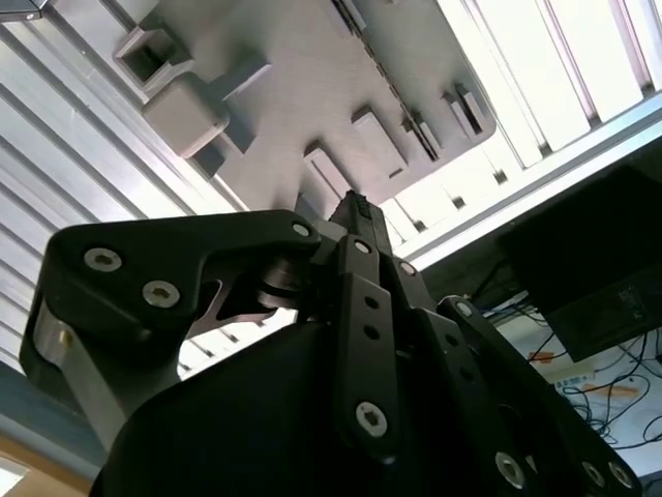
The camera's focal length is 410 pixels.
what is distance between the surface at (152, 31) and the tray at (300, 94)
Measure in cm. Leave out the unit.
=> 10.6
is the camera less than 140cm away from the surface at (648, 233)
(yes/no)
=> yes
How far into the scene is the tray at (300, 94), counting from the camera, in cm? Leave out the unit.
=> 30.7
